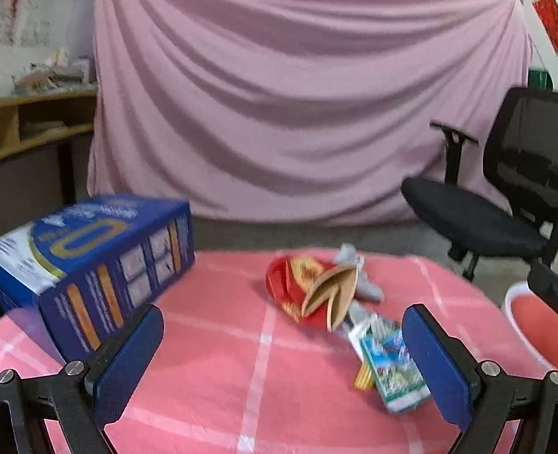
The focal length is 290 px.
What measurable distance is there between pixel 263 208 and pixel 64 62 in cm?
103.6

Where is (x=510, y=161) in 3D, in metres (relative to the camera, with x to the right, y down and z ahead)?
(0.854, -0.240, 0.768)

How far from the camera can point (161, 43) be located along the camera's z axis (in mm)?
823

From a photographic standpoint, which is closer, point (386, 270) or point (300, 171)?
point (386, 270)

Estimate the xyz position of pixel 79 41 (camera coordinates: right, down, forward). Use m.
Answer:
(-0.882, -0.820, 0.817)

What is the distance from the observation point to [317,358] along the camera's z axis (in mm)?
209

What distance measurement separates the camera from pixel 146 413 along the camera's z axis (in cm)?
13.7

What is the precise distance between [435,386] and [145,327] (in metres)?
0.100

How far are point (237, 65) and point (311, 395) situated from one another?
1001mm

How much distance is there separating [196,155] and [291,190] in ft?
1.255

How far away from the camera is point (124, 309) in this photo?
198 millimetres

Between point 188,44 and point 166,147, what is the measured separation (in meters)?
0.397

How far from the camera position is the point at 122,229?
20.3 cm

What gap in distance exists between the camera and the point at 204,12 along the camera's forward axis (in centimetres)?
79.7

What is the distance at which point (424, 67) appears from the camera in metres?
0.868

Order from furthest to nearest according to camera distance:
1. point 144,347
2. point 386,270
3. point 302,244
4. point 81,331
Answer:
point 302,244
point 386,270
point 81,331
point 144,347

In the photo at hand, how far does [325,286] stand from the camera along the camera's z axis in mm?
240

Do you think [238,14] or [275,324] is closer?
[275,324]

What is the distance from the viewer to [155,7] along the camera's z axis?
0.758m

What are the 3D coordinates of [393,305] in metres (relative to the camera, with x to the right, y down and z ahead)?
(0.129, 0.089, 0.295)

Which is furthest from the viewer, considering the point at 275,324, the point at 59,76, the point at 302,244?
the point at 302,244

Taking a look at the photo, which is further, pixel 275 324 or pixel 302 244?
pixel 302 244

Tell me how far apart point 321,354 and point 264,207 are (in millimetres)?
882
